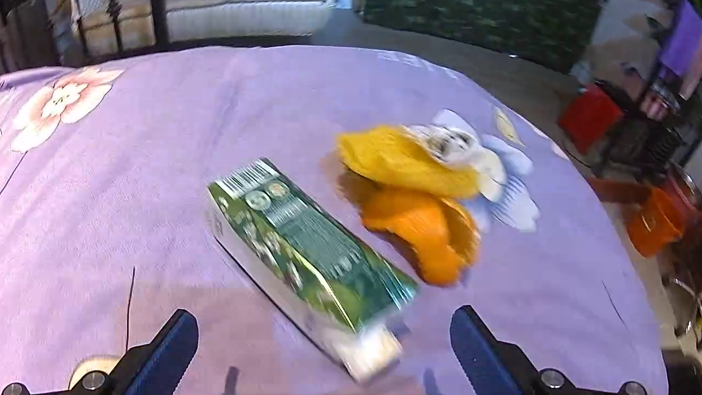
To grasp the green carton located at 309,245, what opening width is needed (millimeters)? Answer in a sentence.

For the green carton located at 309,245, the width is 55 millimeters.

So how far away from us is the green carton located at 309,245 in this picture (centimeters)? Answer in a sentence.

The depth of the green carton located at 309,245 is 16 centimeters.

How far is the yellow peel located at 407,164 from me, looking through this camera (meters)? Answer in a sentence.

The camera is separated from the yellow peel located at 407,164 by 0.21 meters.

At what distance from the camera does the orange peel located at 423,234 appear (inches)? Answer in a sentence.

The distance from the camera to the orange peel located at 423,234 is 8 inches.

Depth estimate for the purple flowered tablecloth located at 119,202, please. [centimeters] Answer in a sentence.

In camera coordinates, the purple flowered tablecloth located at 119,202 has a depth of 21 centimeters.

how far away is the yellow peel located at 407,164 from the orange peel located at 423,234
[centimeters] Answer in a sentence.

Measured in 3D, the distance from the orange peel located at 423,234 to the yellow peel located at 407,164 is 5 centimeters.

